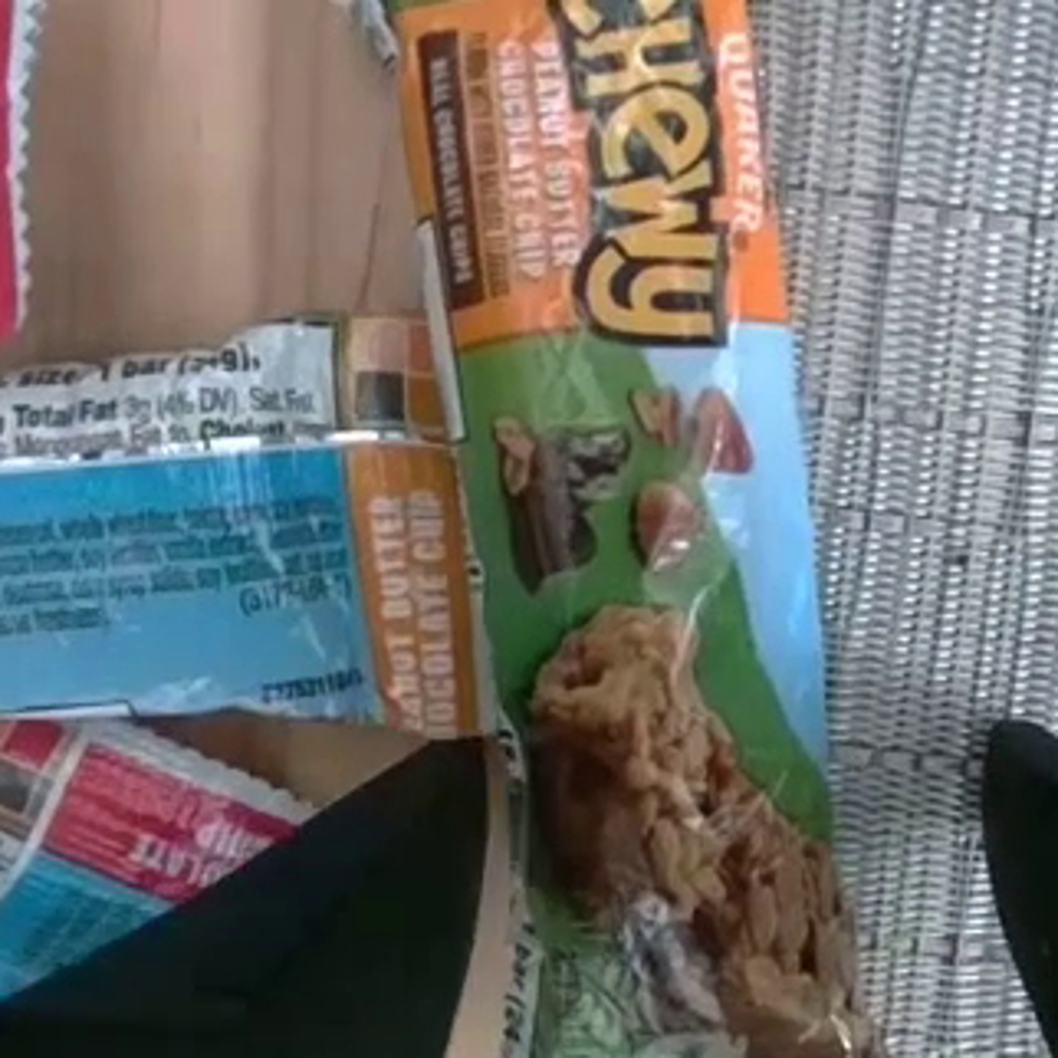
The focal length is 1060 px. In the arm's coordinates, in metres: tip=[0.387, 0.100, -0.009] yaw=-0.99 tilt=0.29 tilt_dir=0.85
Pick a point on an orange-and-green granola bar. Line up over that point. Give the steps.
Orange-and-green granola bar: pixel (665, 652)
Where the gripper would land: (731, 769)
Error right in the image ≈ -0.005 m
Error up in the image ≈ 0.015 m
Image right, in the arm's axes = (cos(yaw), sin(yaw)) = (cos(-0.99), sin(-0.99)) = (0.549, -0.836)
Image up, in the arm's axes = (-sin(yaw), cos(yaw)) = (0.836, 0.549)
Move = error right · image right + error up · image up = -0.005 · (0.549, -0.836) + 0.015 · (0.836, 0.549) = (0.010, 0.012) m
Goal = tip + move = (0.387, 0.100) + (0.010, 0.012) = (0.397, 0.112) m
Length of the move = √(0.010² + 0.012²) = 0.016 m
Lined up to begin with (within 0.02 m)? 0.016 < 0.02, so yes
